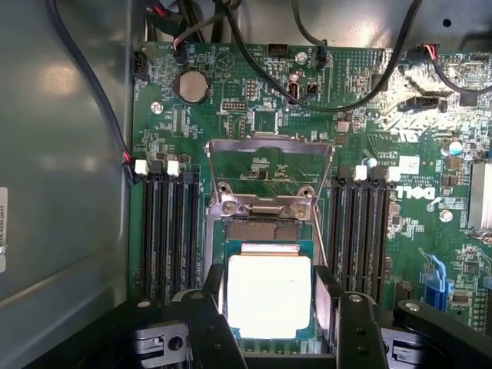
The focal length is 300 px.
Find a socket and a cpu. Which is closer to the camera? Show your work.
Socket: pixel (265, 227), depth ≈ 20.0 cm
Cpu: pixel (270, 296), depth ≈ 14.0 cm
Compare the depths: 14.0 < 20.0
Closer to the camera: cpu
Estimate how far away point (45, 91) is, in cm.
12.4
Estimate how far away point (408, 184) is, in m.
0.201
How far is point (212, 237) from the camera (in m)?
0.205
